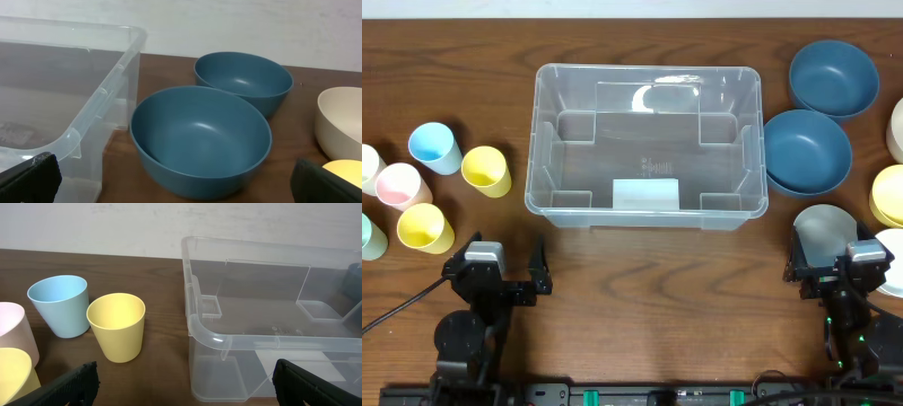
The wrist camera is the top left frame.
(1) How far left/right must the TCP travel to sit in line with the blue bowl located at [201, 139]?
Solution: right: 4.2 cm
(2) How far left/right must the TCP travel to sit in line with the container located at [96, 121]?
Solution: left: 6.3 cm
(3) Determine the axial distance between the fingertips and the container located at [96, 121].
Solution: 9.9 cm
